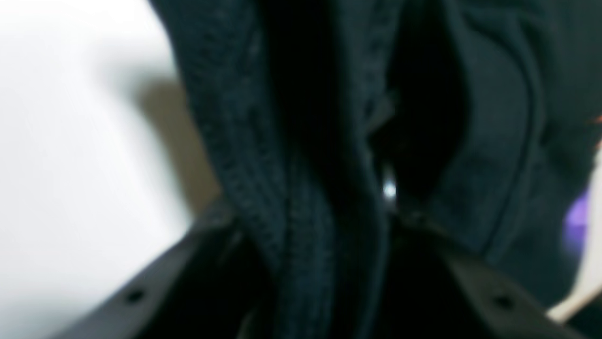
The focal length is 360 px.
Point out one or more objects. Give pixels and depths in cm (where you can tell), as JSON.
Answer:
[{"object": "bare white table", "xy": [10, 144], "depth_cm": 8.4}, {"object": "t-shirt", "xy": [311, 110]}]

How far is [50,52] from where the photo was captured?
86 millimetres

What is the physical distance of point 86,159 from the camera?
93mm

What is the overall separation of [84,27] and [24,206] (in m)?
0.04

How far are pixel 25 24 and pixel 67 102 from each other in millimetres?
18

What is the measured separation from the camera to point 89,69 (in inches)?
3.57

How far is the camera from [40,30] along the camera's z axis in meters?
0.08

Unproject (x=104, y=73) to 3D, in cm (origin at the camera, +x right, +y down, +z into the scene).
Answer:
(-4.9, -2.4, 9.3)

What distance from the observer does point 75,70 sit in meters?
0.09

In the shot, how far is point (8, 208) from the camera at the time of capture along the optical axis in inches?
3.36

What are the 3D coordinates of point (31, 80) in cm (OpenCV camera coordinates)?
(-6.1, -2.0, 8.4)

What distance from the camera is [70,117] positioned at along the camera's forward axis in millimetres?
90

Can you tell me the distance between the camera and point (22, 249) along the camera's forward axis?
0.288 ft
